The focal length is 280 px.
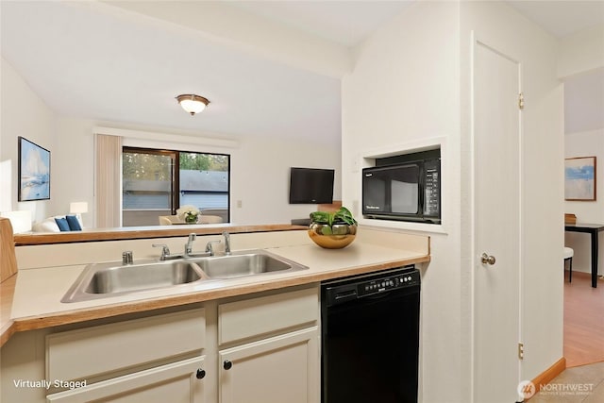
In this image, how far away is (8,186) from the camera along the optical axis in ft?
8.16

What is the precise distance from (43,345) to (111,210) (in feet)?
13.9

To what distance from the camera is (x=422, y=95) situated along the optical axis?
1.47m

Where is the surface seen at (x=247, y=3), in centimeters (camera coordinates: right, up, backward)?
(-30, 109, -153)

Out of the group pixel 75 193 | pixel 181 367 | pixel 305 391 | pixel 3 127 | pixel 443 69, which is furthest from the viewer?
pixel 75 193

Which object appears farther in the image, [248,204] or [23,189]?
[248,204]

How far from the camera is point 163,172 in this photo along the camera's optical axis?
16.0 ft

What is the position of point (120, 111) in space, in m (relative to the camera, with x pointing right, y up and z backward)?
(-2.46, 1.21, -3.79)

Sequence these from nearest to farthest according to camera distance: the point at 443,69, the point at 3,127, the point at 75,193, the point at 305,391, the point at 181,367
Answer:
the point at 181,367, the point at 305,391, the point at 443,69, the point at 3,127, the point at 75,193

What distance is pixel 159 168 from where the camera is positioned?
4840 mm

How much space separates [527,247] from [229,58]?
8.01 feet

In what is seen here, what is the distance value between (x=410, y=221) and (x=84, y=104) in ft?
13.3

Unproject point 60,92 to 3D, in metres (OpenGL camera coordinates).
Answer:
(-2.63, 1.20, -3.06)

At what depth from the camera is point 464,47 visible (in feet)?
4.32

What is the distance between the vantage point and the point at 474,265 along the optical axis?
1.34 meters

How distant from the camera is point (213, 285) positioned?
967 millimetres

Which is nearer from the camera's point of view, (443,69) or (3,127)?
(443,69)

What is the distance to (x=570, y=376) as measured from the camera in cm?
180

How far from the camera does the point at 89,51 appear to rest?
214 cm

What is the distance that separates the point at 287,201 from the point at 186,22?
4510 mm

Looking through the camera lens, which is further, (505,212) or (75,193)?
(75,193)

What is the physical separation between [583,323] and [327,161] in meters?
4.71

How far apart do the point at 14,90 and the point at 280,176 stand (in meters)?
3.91
